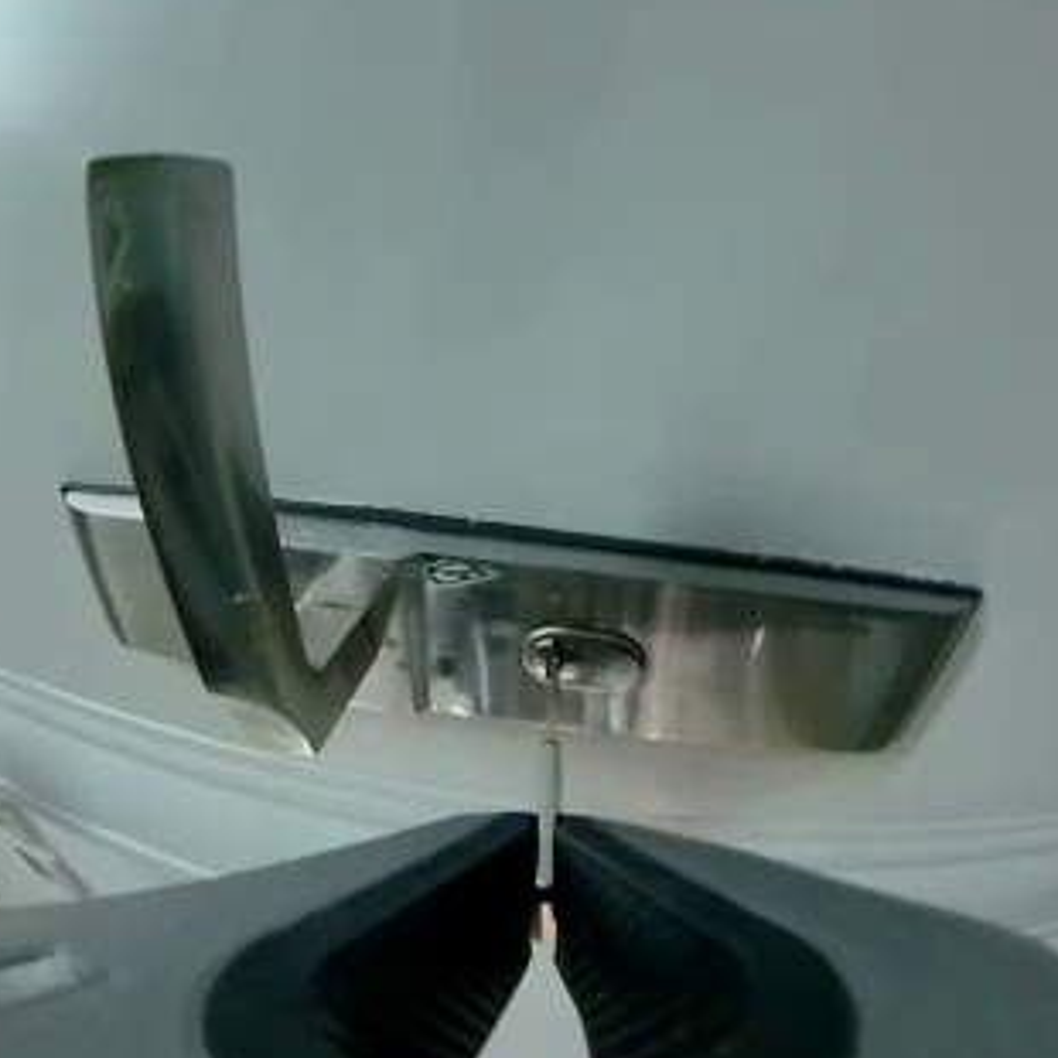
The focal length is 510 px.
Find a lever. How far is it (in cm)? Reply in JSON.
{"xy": [192, 435], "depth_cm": 7.7}
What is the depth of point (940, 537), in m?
0.130
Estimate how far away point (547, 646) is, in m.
0.148
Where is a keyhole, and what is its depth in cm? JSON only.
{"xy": [581, 663], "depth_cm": 15.0}
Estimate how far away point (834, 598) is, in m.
0.133
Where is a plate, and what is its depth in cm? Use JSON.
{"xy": [824, 656], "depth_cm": 14.2}
